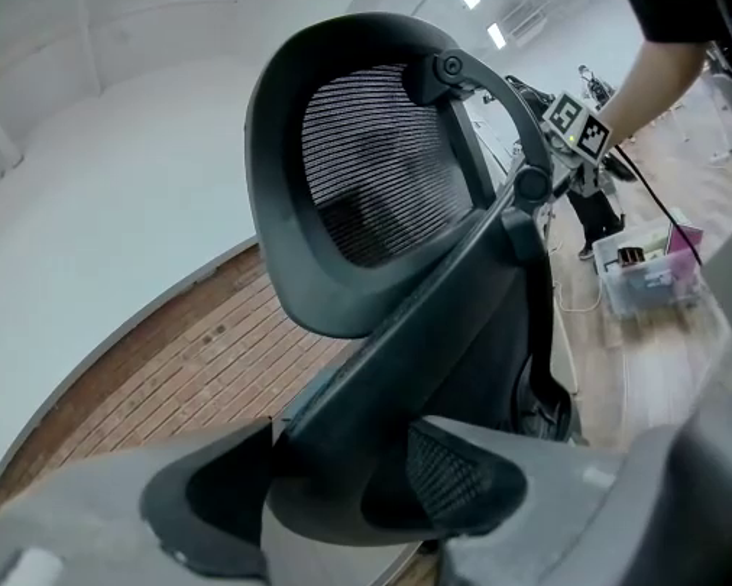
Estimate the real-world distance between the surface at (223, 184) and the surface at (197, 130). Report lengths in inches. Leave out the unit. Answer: 16.6
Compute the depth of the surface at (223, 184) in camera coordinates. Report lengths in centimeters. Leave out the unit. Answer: 83.0
